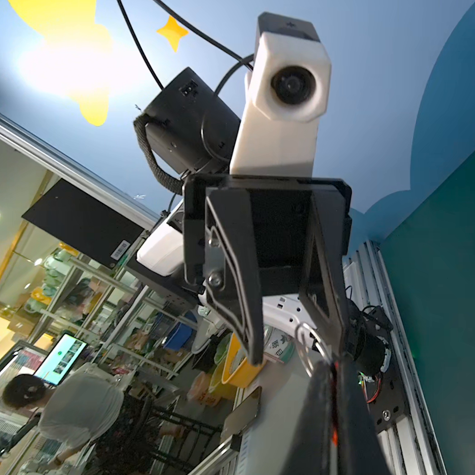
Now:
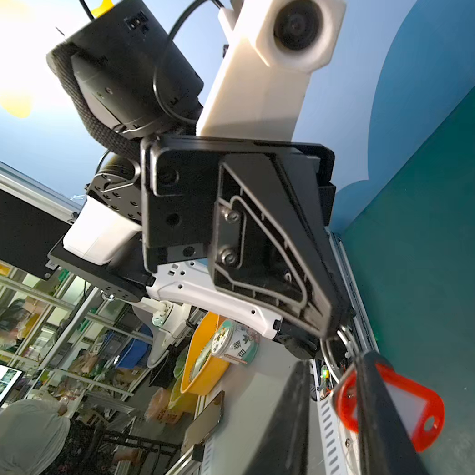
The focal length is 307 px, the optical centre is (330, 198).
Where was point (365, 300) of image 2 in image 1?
[402, 314]
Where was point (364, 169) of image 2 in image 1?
[406, 180]
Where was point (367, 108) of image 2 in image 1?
[412, 118]
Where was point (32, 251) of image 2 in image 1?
[101, 243]
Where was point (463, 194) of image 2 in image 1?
out of view
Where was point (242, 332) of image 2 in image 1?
[280, 332]
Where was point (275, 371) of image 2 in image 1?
[310, 375]
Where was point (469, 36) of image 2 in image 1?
out of view
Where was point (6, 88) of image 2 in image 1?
[85, 100]
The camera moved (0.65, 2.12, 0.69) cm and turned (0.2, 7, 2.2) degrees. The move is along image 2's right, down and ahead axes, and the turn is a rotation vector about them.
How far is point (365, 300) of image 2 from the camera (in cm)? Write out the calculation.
Match in image 1: (402, 314)
Lens distortion: small, but non-square pixels can throw off triangulation
Depth ≈ 58.0 cm
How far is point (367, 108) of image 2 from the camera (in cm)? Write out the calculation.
Match in image 1: (412, 118)
Lens distortion: small, but non-square pixels can throw off triangulation
Depth ≈ 70.3 cm
